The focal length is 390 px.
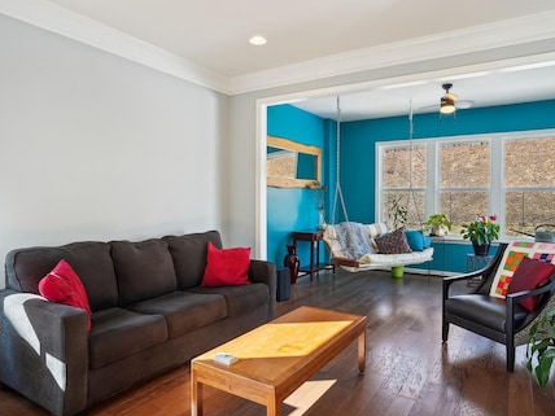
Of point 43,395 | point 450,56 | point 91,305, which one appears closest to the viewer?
point 43,395

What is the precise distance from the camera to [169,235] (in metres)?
4.01

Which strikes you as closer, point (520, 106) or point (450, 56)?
point (450, 56)

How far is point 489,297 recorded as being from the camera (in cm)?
343

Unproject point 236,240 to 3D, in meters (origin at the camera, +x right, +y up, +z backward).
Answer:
(-0.49, -0.39, -4.76)

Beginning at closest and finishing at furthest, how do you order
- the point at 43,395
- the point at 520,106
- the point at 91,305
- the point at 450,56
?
the point at 43,395 < the point at 91,305 < the point at 450,56 < the point at 520,106

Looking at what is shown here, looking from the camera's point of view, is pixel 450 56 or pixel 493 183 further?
pixel 493 183

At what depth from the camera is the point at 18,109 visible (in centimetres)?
287

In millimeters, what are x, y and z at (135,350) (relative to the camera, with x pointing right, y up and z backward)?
(-890, -895, -2505)

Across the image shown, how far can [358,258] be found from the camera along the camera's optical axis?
5.42 meters

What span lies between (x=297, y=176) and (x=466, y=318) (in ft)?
11.8

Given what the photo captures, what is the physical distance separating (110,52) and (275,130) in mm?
2639

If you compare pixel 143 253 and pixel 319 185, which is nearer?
pixel 143 253

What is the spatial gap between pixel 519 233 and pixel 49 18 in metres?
6.35

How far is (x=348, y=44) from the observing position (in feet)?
12.0

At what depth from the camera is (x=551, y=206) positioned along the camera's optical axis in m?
5.56

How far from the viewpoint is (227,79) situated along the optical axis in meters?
4.67

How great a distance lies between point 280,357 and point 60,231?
2106 millimetres

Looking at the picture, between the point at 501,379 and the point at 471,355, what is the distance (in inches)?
15.5

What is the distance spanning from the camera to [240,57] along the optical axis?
403 centimetres

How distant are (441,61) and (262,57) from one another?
1.75m

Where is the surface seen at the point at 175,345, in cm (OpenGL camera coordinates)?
(-72, -97, -282)

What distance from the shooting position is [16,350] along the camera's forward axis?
8.07 ft
